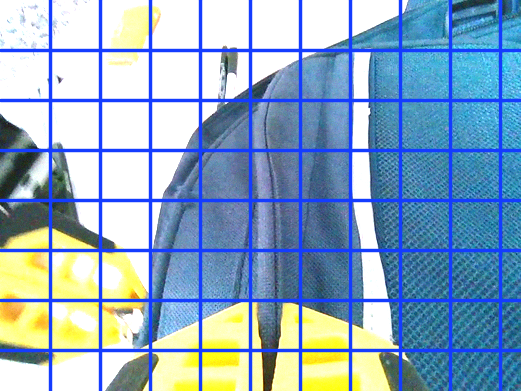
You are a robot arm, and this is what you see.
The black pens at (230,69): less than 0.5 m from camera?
Yes.

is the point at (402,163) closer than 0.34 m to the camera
Yes.

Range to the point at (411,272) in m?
0.141

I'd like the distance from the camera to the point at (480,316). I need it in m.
0.130

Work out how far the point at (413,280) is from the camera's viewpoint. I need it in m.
0.140

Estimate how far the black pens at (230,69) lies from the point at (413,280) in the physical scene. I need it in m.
0.322

